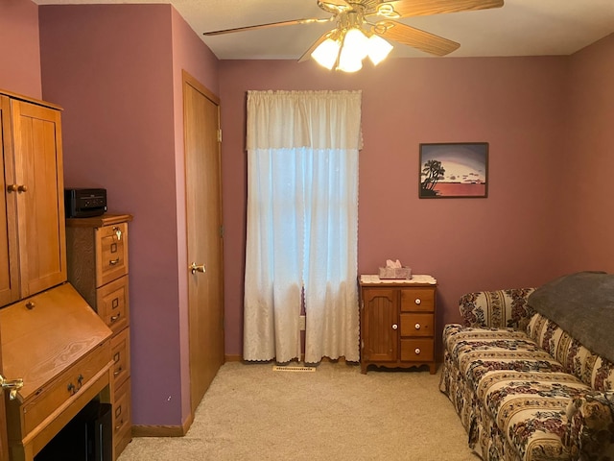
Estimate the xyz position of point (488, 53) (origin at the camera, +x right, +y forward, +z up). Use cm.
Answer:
(140, 392, 136)

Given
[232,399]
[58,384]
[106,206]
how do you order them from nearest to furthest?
1. [58,384]
2. [106,206]
3. [232,399]

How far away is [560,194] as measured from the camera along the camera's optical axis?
411 cm

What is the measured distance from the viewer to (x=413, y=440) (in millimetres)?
2965

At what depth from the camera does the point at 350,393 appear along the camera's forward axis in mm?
3611

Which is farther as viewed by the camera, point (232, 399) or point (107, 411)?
point (232, 399)

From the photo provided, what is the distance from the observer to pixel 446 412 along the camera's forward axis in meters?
3.31

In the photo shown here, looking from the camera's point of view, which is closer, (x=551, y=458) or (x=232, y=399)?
(x=551, y=458)

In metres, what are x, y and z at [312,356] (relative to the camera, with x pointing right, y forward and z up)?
(0.04, 4.10, -1.01)

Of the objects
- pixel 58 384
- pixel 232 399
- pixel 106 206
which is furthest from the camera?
pixel 232 399

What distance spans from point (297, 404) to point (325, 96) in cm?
231

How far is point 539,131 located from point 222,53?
2.57 metres

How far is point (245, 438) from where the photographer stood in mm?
2988

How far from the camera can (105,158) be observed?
2.90 metres

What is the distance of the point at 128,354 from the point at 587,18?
339 cm

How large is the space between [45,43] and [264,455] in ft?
8.47

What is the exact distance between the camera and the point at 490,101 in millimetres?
4051

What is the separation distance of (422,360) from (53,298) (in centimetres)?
267

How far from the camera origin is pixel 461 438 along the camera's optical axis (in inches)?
117

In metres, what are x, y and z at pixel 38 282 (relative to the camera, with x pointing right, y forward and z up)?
(-1.18, 2.24, -0.23)

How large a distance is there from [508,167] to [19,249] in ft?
11.5

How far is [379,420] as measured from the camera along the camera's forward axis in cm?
321

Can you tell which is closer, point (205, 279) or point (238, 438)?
point (238, 438)
